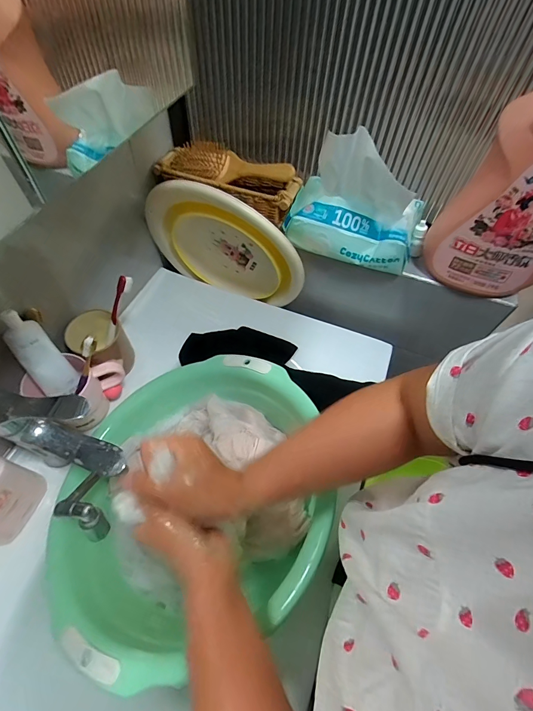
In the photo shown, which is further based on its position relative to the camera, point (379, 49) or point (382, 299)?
point (382, 299)

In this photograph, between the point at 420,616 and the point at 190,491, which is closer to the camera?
the point at 420,616

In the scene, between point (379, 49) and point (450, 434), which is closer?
point (450, 434)

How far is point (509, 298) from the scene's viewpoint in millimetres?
525

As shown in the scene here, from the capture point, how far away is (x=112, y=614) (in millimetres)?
399

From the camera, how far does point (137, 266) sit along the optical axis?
2.463 feet

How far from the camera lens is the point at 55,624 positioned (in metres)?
0.375

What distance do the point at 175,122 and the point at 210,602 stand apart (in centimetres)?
69.0

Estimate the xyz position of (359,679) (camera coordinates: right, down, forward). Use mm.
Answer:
(59, 205, 219)

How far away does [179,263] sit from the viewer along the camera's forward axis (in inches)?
27.44

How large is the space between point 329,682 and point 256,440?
286 mm

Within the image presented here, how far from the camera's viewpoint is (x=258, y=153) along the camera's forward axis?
2.014ft

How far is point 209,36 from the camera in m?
0.497

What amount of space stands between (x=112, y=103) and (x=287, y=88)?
26.7cm

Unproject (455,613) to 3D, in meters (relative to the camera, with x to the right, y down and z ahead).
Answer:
(0.114, 0.156, 0.209)

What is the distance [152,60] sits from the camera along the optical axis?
563 mm

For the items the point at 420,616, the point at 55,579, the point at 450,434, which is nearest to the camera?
the point at 420,616

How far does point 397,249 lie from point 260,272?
248 millimetres

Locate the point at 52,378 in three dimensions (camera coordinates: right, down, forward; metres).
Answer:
(-0.284, 0.031, 0.460)

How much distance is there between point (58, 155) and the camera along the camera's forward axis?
64.3 centimetres

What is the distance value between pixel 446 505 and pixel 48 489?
508 mm

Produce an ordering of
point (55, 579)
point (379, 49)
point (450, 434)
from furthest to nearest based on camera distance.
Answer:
point (379, 49)
point (55, 579)
point (450, 434)

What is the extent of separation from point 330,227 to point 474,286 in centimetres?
23.3
